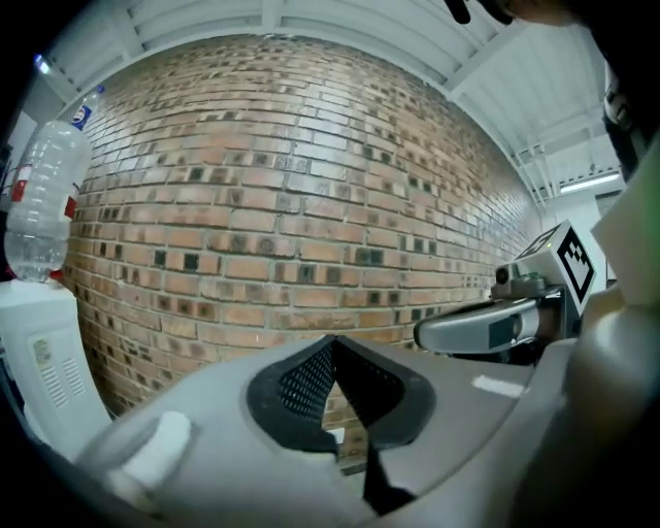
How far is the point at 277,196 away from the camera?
377mm

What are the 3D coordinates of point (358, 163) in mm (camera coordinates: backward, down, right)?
(-443, -311, 83)

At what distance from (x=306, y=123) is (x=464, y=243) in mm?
787

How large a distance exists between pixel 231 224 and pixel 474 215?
1.03 m

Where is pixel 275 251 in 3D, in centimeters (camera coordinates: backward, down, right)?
(-37.4, -2.6, -13.9)

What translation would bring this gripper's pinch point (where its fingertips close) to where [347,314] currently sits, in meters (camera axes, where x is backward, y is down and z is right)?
(-0.309, 0.093, 0.034)

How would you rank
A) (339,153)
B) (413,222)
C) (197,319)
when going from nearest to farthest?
(197,319) → (339,153) → (413,222)

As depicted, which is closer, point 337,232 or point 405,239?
point 337,232

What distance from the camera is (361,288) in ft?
1.43

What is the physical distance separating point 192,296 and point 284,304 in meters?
0.24

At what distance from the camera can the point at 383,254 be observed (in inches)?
17.87

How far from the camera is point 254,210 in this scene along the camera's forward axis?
362mm

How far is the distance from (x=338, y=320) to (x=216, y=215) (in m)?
0.43

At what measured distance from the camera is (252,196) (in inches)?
14.19

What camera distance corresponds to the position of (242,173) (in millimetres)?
354

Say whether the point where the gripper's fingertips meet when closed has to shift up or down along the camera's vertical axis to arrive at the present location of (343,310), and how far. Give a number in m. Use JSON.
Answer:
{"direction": "down", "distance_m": 0.083}

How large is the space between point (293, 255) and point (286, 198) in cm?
15.1

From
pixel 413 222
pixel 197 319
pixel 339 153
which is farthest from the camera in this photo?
pixel 413 222

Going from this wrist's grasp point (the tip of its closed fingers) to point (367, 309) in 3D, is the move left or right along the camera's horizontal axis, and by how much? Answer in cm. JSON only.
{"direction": "right", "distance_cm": 9.6}

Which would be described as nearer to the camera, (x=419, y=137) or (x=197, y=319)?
(x=197, y=319)

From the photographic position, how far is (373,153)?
0.46 m

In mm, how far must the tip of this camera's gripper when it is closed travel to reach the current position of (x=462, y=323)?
90

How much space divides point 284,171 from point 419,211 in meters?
0.46

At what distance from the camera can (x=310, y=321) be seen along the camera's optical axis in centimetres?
39.2

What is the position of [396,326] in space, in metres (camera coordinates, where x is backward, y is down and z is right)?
(-0.462, 0.211, 0.208)

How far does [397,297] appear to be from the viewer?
0.47 metres
